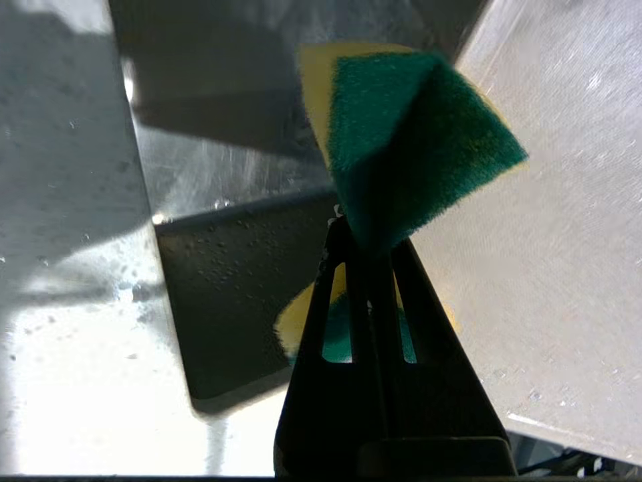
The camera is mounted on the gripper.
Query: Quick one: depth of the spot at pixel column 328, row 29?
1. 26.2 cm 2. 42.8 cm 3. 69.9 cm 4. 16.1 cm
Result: 2
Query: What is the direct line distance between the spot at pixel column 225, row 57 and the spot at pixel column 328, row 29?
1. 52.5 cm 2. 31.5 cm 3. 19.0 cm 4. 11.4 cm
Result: 4
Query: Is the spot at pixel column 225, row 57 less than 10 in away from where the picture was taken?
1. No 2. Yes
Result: 1
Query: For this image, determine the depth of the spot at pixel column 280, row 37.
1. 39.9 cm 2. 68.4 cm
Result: 1
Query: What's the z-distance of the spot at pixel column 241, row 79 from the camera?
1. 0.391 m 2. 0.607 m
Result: 1
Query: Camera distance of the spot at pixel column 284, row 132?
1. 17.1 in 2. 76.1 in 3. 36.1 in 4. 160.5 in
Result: 1
